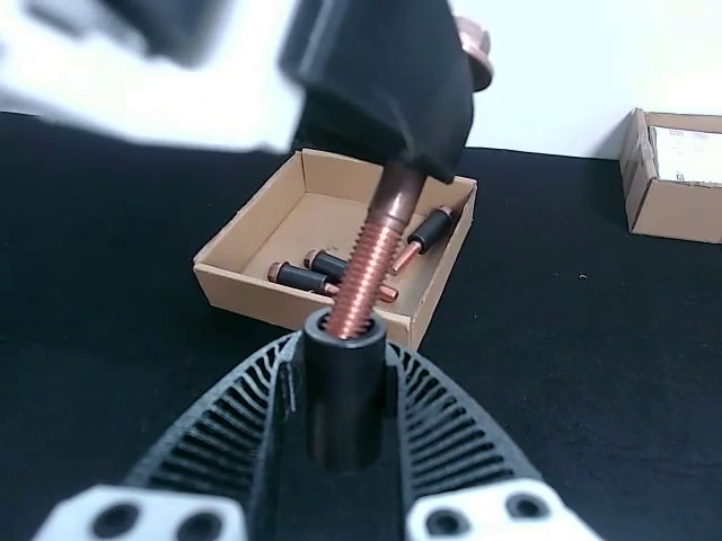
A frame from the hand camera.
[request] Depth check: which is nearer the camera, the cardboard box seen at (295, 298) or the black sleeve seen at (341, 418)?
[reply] Of the black sleeve seen at (341, 418) and the cardboard box seen at (295, 298), the one nearer the lens is the black sleeve.
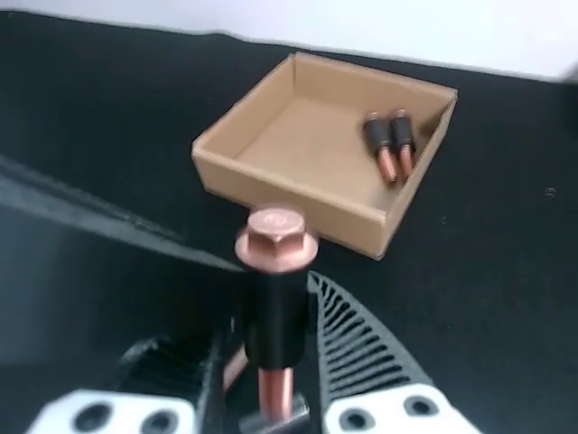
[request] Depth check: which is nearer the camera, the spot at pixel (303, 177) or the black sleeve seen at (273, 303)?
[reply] Of the black sleeve seen at (273, 303) and the spot at pixel (303, 177), the one nearer the lens is the black sleeve seen at (273, 303).
